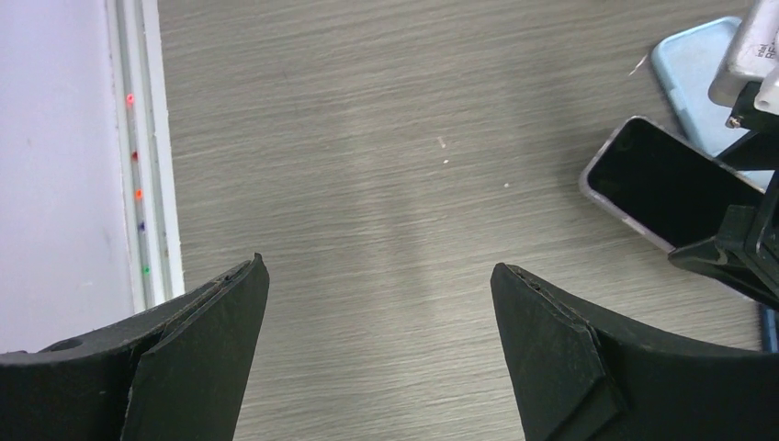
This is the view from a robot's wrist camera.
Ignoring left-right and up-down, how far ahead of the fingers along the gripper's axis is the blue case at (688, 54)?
Roughly 0.247 m ahead of the tips.
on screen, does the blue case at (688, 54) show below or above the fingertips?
The blue case at (688, 54) appears above the fingertips in the frame.
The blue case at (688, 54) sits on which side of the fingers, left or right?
Right, as far as I can tell.
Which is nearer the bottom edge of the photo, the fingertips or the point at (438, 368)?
The point at (438, 368) is closer to the bottom edge than the fingertips.
